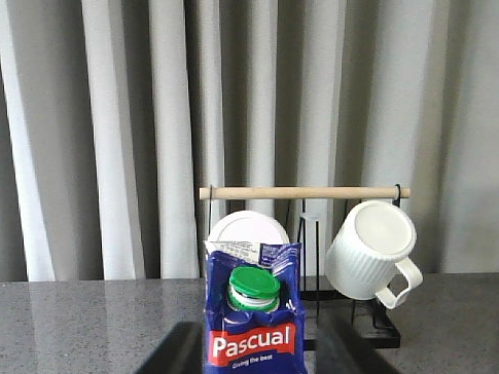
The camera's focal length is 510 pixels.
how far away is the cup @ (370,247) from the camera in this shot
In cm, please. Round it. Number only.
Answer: 53
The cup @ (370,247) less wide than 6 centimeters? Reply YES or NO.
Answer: NO
